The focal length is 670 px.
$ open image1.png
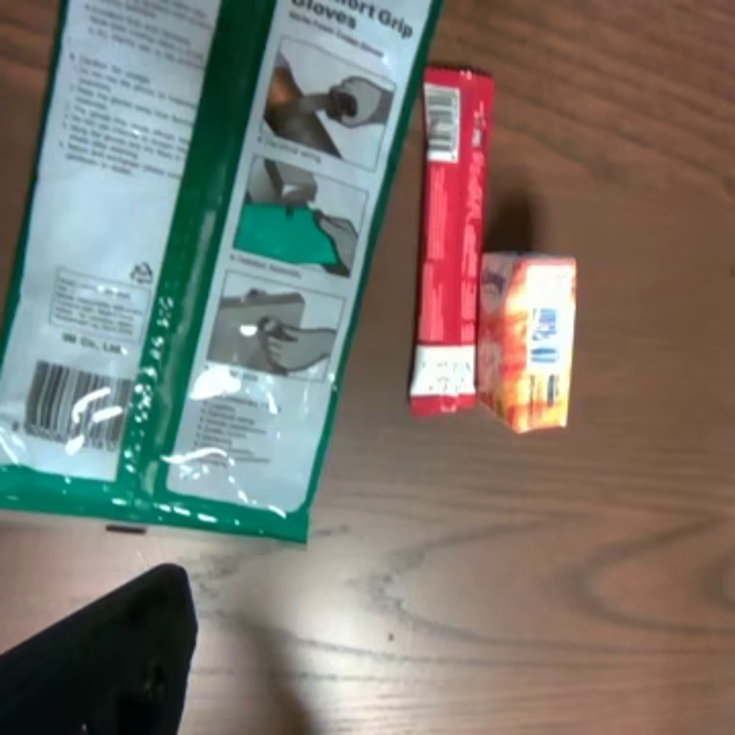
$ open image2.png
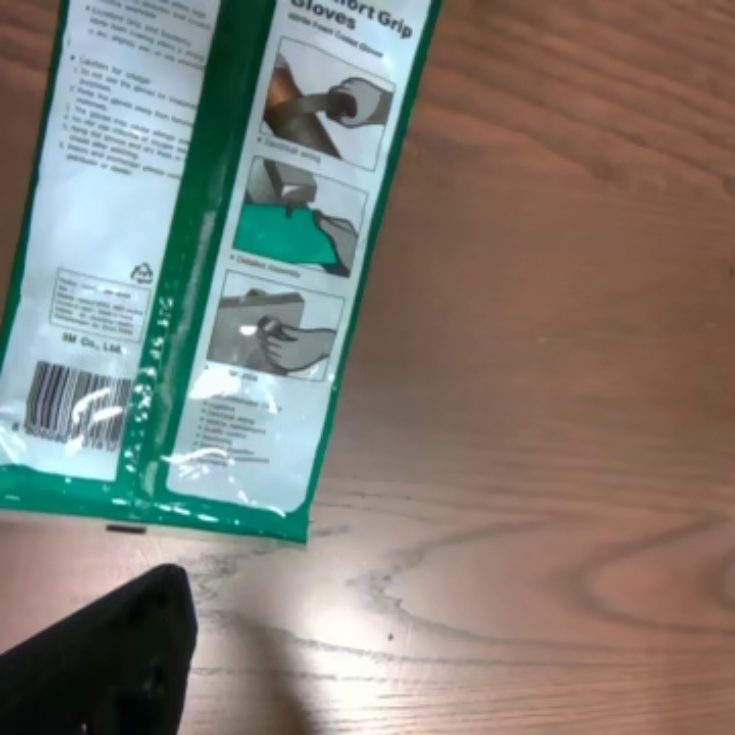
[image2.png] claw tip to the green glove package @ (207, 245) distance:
0.219 m
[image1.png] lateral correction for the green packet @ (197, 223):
Left
